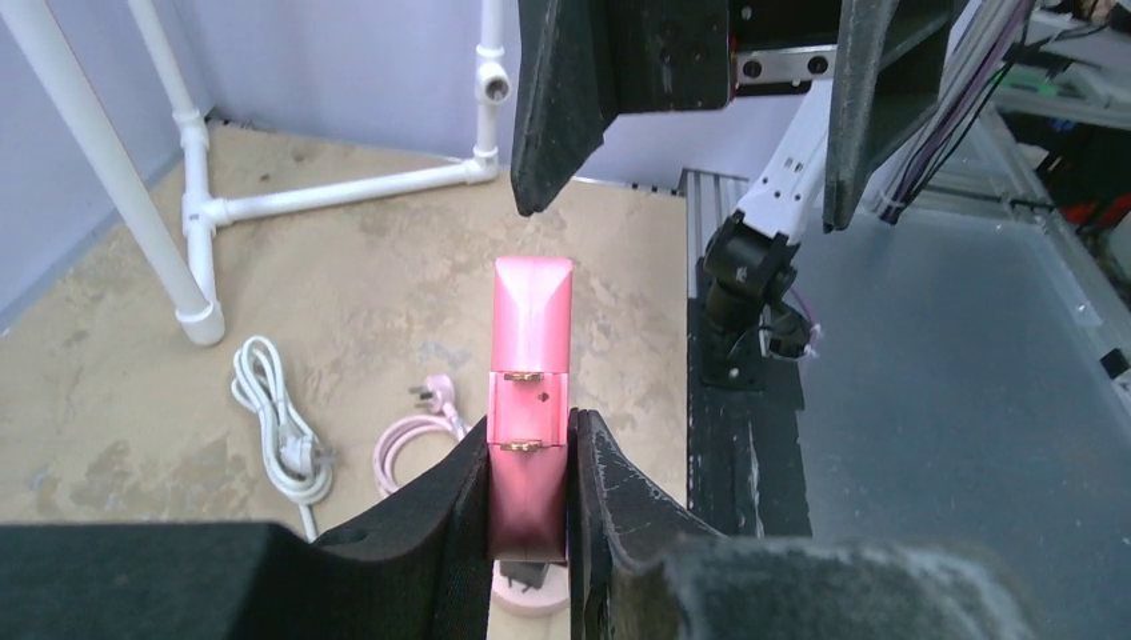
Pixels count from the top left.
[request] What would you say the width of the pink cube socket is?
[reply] 16 mm
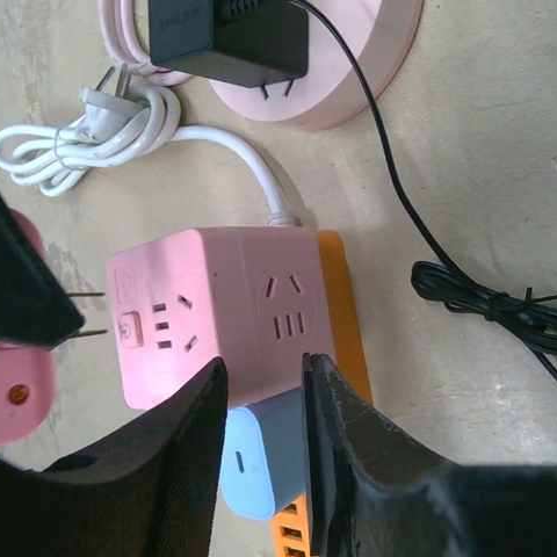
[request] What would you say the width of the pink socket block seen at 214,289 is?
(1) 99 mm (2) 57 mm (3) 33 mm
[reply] 2
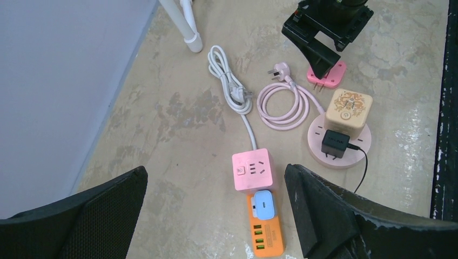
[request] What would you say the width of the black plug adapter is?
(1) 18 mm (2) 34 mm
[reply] 2
